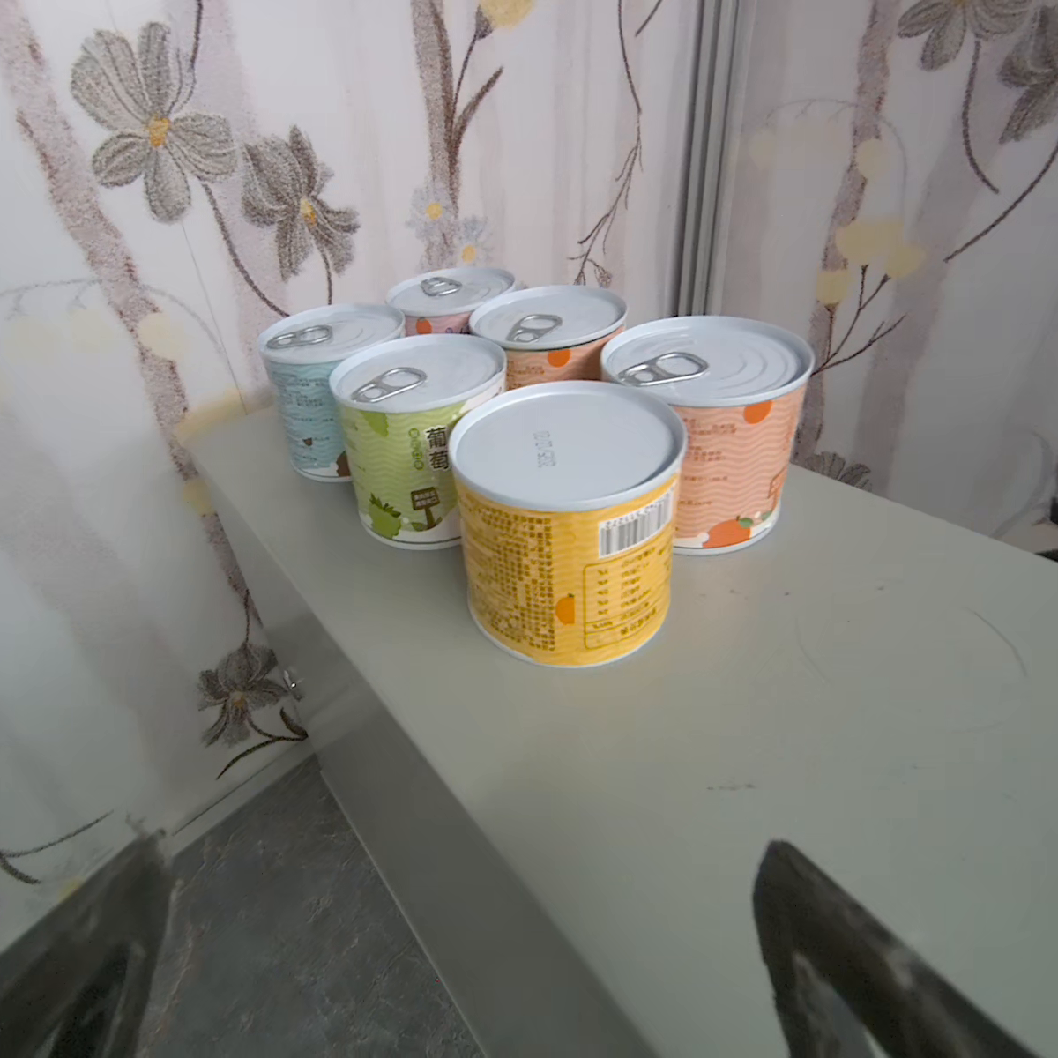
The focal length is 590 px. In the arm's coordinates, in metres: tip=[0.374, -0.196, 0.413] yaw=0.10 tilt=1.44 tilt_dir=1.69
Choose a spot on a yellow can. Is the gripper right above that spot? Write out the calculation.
Yellow can: at (564, 453)
Going straight down, the gripper lands at: (485, 1011)
Gap right in the image: about 0.037 m
Gap up in the image: about 0.114 m
Image right, in the arm's axes = (cos(yaw), sin(yaw)) = (cos(0.10), sin(0.10)) = (0.995, 0.100)
Image up, in the arm's axes = (-sin(yaw), cos(yaw)) = (-0.100, 0.995)
Move = gap right * image right + gap up * image up = 0.037 * (0.995, 0.100) + 0.114 * (-0.100, 0.995) = (0.025, 0.117) m
Goal = tip + move = (0.374, -0.196) + (0.025, 0.117) = (0.399, -0.079) m
Length of the move = sqrt(0.025^2 + 0.117^2) = 0.120 m
Lined up (within 0.02 m)? 0.120 >= 0.02, so no
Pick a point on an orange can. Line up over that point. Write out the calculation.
Orange can: at (729, 368)
Going straight down, the gripper lands at: (485, 1011)
Gap right in the image: about 0.103 m
Gap up in the image: about 0.158 m
Image right, in the arm's axes = (cos(yaw), sin(yaw)) = (cos(0.10), sin(0.10)) = (0.995, 0.100)
Image up, in the arm's axes = (-sin(yaw), cos(yaw)) = (-0.100, 0.995)
Move = gap right * image right + gap up * image up = 0.103 * (0.995, 0.100) + 0.158 * (-0.100, 0.995) = (0.087, 0.168) m
Goal = tip + move = (0.374, -0.196) + (0.087, 0.168) = (0.461, -0.028) m
Length of the move = sqrt(0.087^2 + 0.168^2) = 0.189 m
Lined up already (within 0.02 m)? 0.189 >= 0.02, so no
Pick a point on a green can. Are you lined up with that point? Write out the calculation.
Green can: at (412, 383)
Going straight down, the gripper lands at: (485, 1011)
Gap right in the image: about -0.014 m
Gap up in the image: about 0.178 m
Image right, in the arm's axes = (cos(yaw), sin(yaw)) = (cos(0.10), sin(0.10)) = (0.995, 0.100)
Image up, in the arm's axes = (-sin(yaw), cos(yaw)) = (-0.100, 0.995)
Move = gap right * image right + gap up * image up = -0.014 * (0.995, 0.100) + 0.178 * (-0.100, 0.995) = (-0.032, 0.176) m
Goal = tip + move = (0.374, -0.196) + (-0.032, 0.176) = (0.342, -0.020) m
Length of the move = sqrt((-0.032)^2 + 0.176^2) = 0.179 m
Lined up (within 0.02 m)? 0.179 >= 0.02, so no
